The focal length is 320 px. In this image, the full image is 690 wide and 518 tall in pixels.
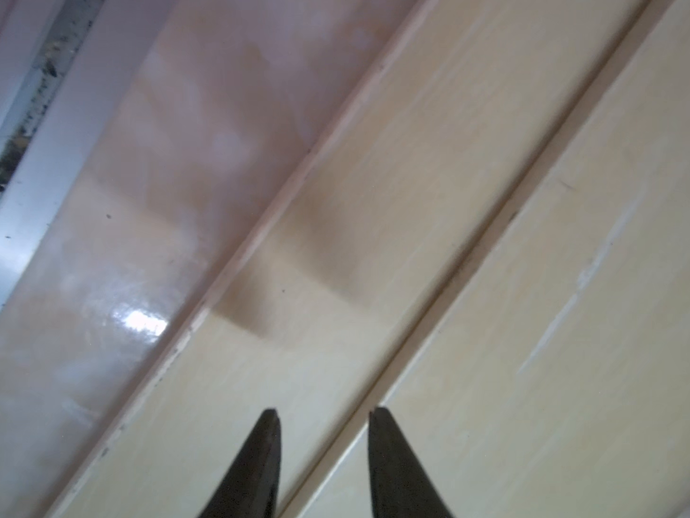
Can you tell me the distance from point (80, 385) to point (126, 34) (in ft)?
0.376

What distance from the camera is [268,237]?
10.5 centimetres

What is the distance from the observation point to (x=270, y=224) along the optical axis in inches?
4.09

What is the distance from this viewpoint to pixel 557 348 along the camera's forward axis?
161 mm

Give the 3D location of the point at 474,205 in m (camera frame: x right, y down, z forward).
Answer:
(0.049, -0.019, 0.126)

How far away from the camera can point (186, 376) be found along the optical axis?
0.111m

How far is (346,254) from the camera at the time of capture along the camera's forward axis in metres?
0.116

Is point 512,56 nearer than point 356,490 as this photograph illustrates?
Yes

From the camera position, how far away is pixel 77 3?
9.2cm

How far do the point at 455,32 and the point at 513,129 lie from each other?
3.9 centimetres

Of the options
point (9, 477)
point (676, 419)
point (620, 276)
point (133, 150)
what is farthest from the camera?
point (676, 419)

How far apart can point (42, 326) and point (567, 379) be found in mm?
227

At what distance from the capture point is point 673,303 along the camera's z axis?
17.5 centimetres

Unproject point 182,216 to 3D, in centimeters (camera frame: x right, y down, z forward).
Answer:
(-5.5, -1.3, 10.3)

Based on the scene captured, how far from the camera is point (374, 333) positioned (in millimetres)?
133

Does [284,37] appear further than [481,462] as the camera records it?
No

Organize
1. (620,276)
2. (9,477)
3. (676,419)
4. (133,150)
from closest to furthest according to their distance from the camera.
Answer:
(133,150), (9,477), (620,276), (676,419)

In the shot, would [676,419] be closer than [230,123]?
No

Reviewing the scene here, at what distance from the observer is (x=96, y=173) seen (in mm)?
91

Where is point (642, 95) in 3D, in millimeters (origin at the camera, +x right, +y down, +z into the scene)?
(110, -57, 125)

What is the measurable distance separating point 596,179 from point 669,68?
43 mm

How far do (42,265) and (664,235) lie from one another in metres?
0.247

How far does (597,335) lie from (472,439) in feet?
0.254
